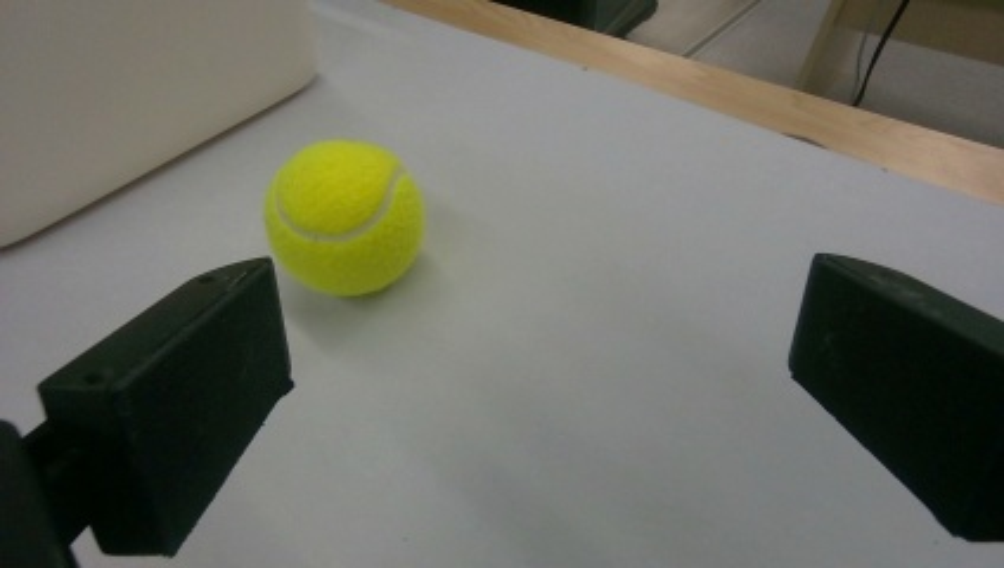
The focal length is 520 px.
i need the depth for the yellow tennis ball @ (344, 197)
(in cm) about 19.5 cm
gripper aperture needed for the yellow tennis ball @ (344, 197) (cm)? about 6.1 cm
